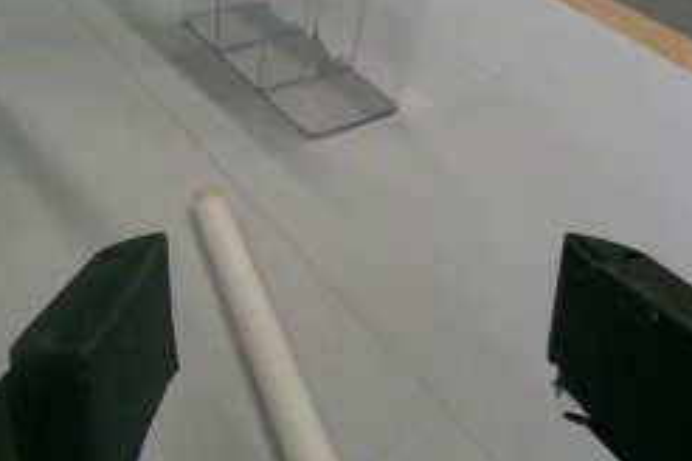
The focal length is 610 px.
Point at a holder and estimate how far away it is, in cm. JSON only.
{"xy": [319, 1], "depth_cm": 23.4}
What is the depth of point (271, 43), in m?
0.275
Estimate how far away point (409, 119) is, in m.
0.302
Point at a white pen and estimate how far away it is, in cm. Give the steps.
Pixel: (268, 338)
Edges: (259, 396), (303, 378)
Span in pixels = sqrt((303 - 259)^2 + (396 - 378)^2) = 48 px
Physical span ≈ 1.4 cm
Depth = focal length * physical span / span in pixels = 610 * 1.4 / 48 = 17.8 cm
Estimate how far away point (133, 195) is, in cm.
24.4
